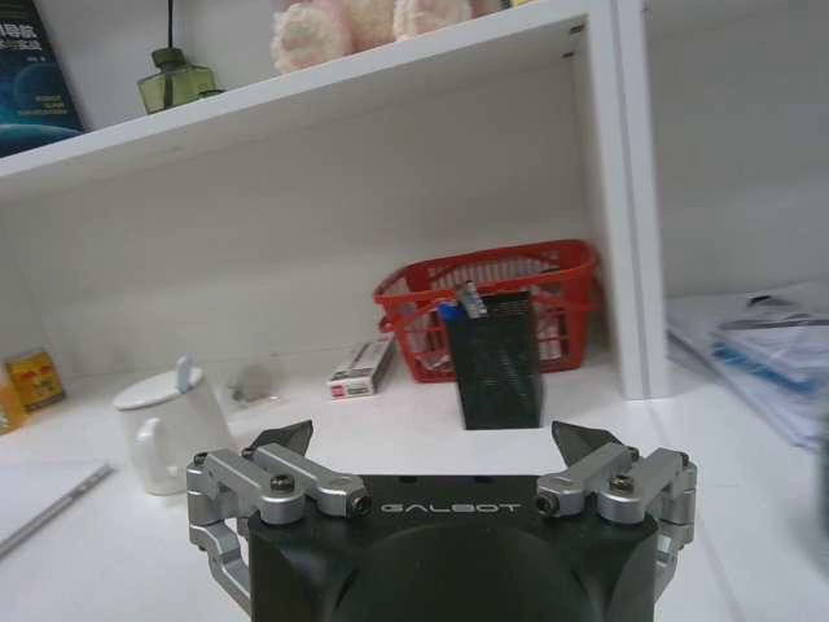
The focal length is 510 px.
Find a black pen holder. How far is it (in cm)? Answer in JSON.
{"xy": [499, 376], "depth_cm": 44.0}
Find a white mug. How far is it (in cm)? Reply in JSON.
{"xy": [175, 434], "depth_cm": 45.0}
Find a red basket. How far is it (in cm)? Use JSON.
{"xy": [560, 325], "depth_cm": 52.2}
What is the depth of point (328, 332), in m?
0.773
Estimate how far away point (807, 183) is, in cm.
56.1
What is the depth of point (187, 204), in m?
0.762
